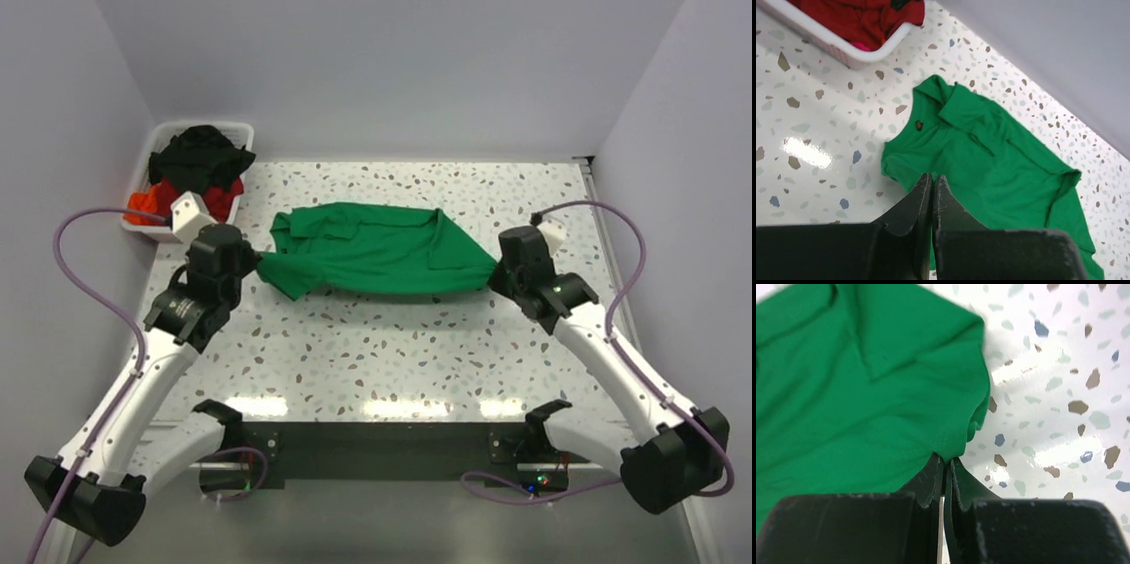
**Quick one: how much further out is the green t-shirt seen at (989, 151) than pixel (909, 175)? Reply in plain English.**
By about 122 mm.

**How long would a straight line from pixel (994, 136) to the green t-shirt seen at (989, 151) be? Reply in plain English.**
Somewhere around 36 mm.

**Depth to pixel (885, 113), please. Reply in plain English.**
Roughly 403 mm from the viewpoint.

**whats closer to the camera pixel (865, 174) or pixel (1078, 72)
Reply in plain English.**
That's pixel (865, 174).

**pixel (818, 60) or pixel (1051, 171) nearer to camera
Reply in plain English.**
Pixel (818, 60), by the look of it.

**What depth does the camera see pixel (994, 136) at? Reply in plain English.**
Estimated at 481 mm.

